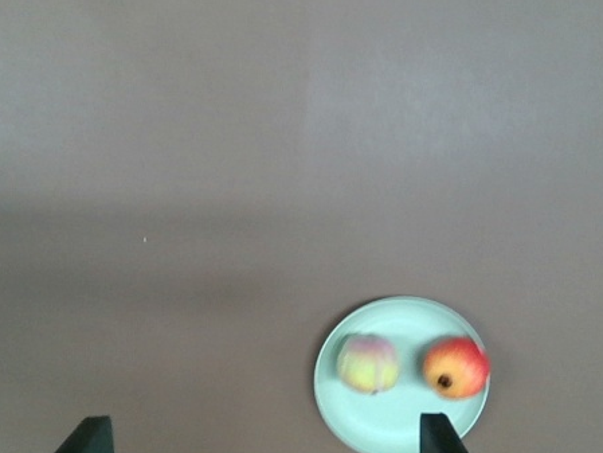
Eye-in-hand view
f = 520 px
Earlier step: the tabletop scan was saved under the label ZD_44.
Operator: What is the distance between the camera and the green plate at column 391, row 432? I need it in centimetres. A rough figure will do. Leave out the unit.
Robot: 70
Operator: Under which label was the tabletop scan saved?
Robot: The tabletop scan was saved under the label ZD_44.
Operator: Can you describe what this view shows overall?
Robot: A plain grey-brown surface fills most of the view. Near the bottom right sits a pale green plate with two fruit-like items on it, one red and orange and the other yellow-green with a purplish blush. Two dark gripper tips poke in at the bottom edge.
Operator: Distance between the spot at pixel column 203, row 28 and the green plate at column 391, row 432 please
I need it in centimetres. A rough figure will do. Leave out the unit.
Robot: 58
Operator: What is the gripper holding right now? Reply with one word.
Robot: Nothing
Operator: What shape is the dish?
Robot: Round
